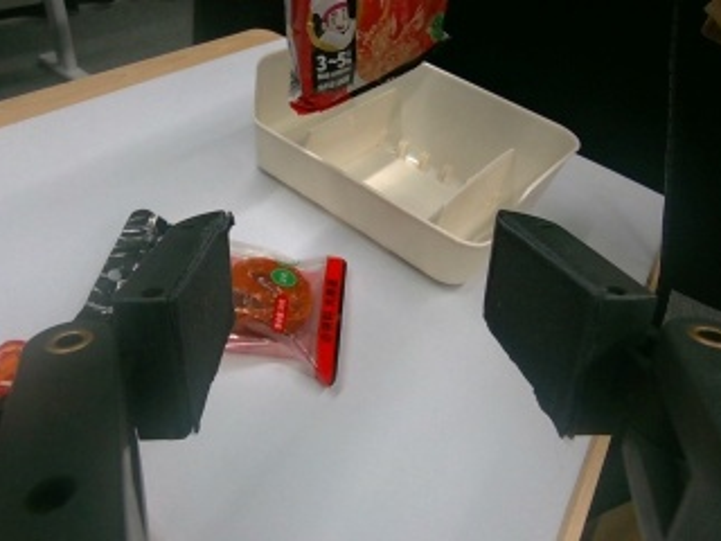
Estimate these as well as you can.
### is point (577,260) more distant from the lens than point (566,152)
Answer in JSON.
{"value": false}

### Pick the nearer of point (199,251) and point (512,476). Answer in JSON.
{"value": "point (199,251)"}

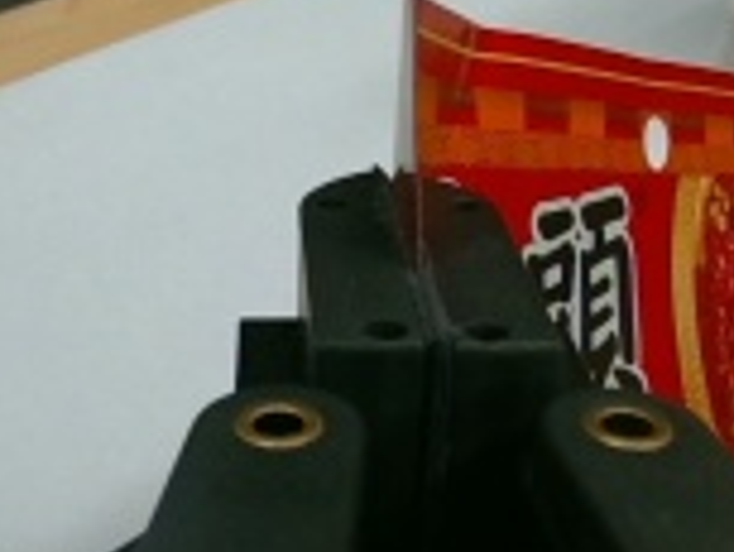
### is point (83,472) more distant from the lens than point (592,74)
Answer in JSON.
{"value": true}

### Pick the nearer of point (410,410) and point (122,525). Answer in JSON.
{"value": "point (410,410)"}

